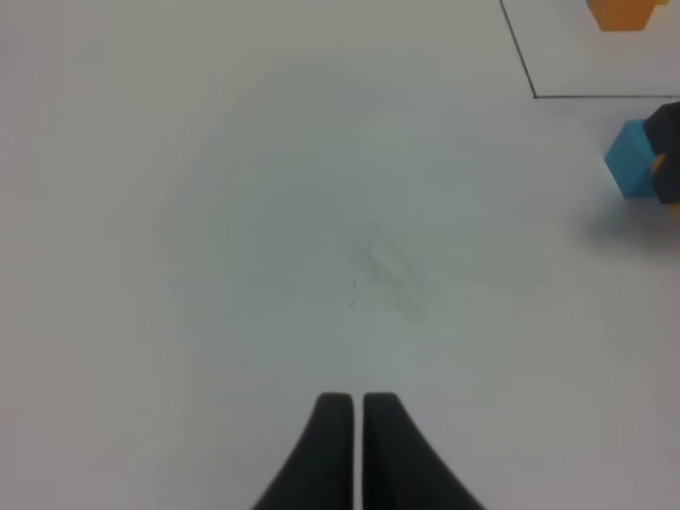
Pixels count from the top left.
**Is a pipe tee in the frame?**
No.

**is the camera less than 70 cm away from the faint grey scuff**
Yes.

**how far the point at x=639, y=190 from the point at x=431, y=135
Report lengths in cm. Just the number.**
15

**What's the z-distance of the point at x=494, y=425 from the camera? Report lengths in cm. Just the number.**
35

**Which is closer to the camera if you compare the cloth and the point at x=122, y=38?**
Not in the image.

